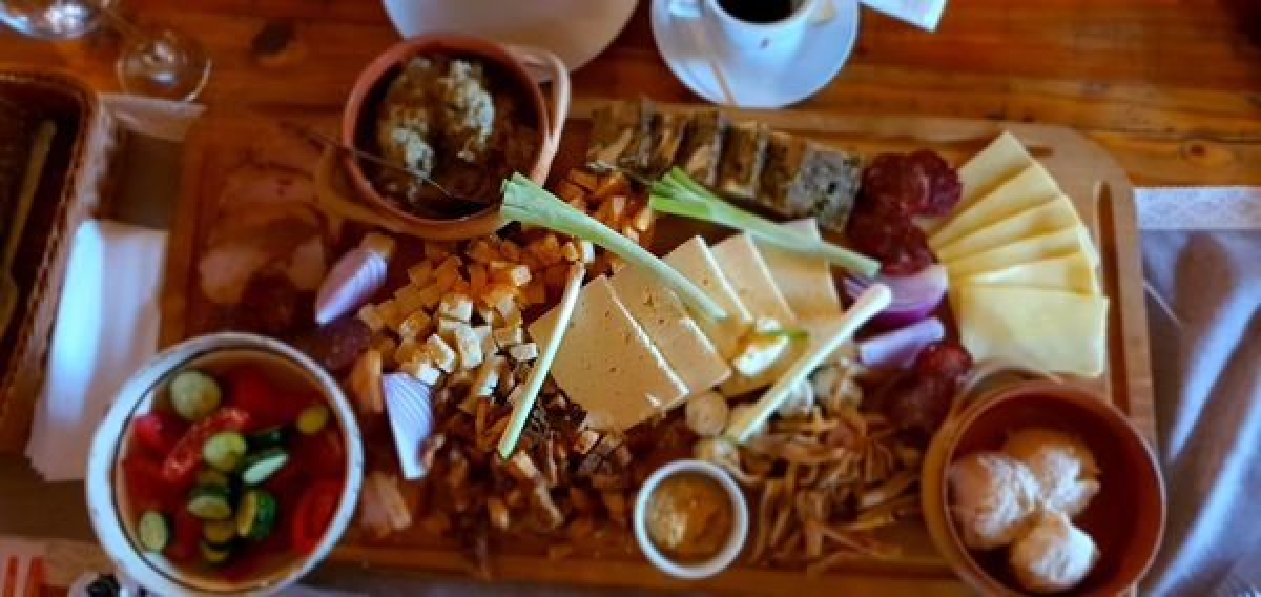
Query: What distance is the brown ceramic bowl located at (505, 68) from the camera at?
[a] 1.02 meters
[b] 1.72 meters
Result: [a]
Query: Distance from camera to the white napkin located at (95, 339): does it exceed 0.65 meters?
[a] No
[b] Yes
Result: [b]
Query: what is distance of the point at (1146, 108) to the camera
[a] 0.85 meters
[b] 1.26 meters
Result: [b]
